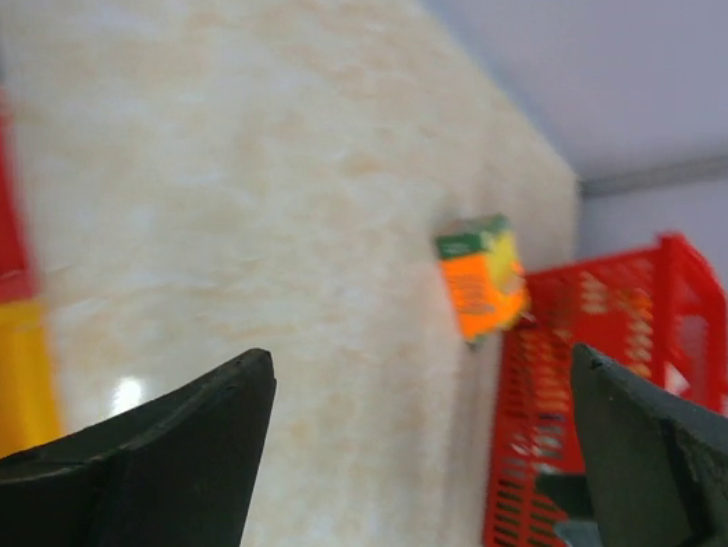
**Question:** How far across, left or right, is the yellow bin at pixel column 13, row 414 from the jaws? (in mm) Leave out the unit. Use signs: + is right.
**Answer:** -224

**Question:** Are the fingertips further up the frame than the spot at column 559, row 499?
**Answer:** yes

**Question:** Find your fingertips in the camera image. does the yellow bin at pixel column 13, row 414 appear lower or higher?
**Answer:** lower

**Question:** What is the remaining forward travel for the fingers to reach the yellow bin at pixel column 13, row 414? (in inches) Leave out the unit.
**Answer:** 2.1

